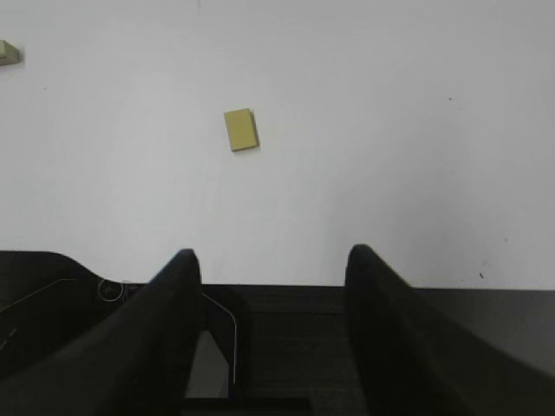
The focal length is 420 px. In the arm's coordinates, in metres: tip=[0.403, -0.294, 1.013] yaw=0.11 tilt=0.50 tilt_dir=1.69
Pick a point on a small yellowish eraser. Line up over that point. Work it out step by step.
Small yellowish eraser: pixel (239, 121)
Going straight down, the gripper lands at: (272, 243)
Offset right in the picture ≈ -0.026 m
Offset up in the picture ≈ 0.096 m
Picture right, in the arm's axes = (cos(yaw), sin(yaw)) = (cos(0.11), sin(0.11)) = (0.994, 0.110)
Picture up, in the arm's axes = (-sin(yaw), cos(yaw)) = (-0.110, 0.994)
Move = offset right × picture right + offset up × picture up = -0.026 × (0.994, 0.110) + 0.096 × (-0.110, 0.994) = (-0.036, 0.093) m
Target = tip + move = (0.403, -0.294) + (-0.036, 0.093) = (0.367, -0.201) m
Length of the move = √((-0.036)² + 0.093²) = 0.100 m
Already lined up (within 0.02 m)? 0.100 ≥ 0.02, so no
